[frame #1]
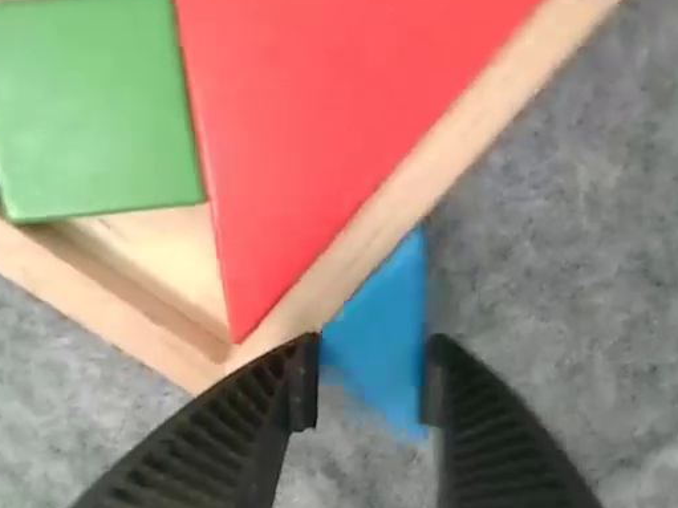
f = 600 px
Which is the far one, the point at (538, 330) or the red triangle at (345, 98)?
point at (538, 330)
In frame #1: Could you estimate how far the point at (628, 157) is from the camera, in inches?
4.5
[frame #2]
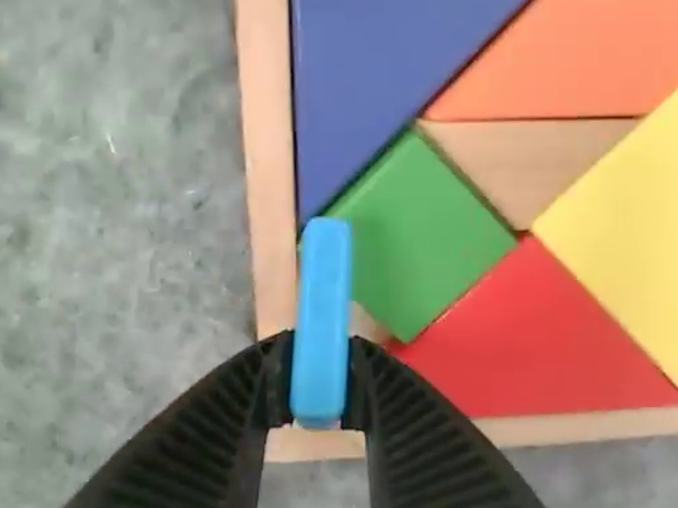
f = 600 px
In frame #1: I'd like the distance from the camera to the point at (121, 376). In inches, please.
5.1
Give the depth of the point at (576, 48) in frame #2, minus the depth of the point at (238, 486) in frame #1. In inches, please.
1.6
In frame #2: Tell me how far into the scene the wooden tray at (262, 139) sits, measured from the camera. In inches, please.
5.0
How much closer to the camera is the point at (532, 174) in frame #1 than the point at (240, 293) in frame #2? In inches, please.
1.2
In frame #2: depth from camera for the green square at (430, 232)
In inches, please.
5.4
